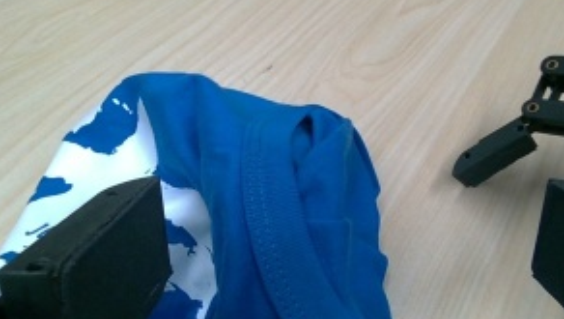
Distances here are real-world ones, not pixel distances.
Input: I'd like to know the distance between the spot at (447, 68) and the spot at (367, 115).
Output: ~73 millimetres.
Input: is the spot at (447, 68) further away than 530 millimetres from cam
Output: No.
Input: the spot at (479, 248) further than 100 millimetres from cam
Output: Yes.
